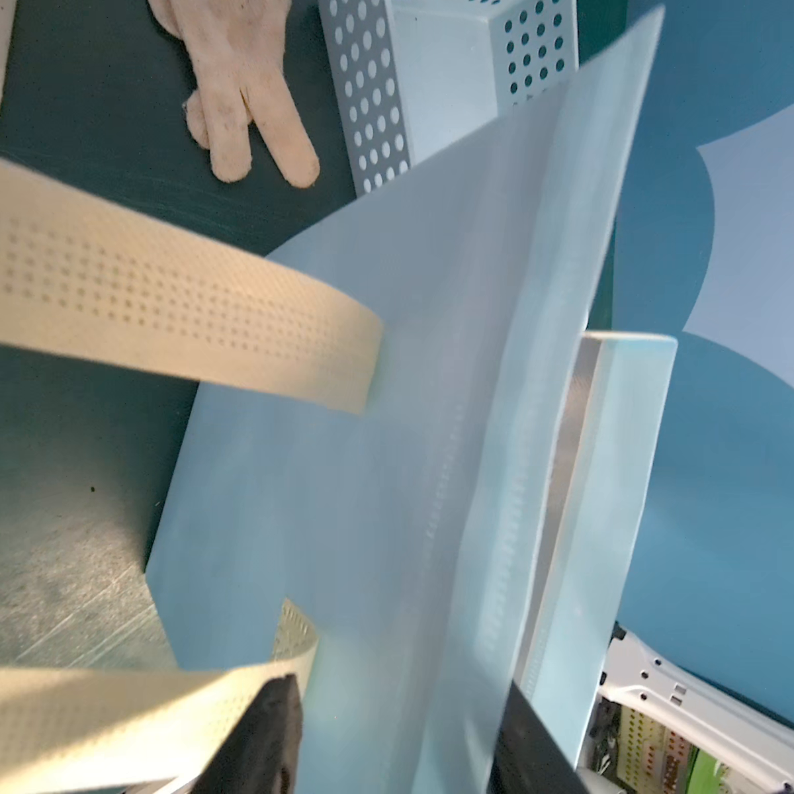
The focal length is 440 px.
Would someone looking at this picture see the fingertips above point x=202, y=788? Yes
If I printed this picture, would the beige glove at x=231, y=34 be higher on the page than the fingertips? Yes
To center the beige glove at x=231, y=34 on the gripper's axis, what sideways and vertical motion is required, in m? Left by 0.101 metres, up by 0.169 metres
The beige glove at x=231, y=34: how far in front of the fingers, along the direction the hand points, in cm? About 29.0 centimetres
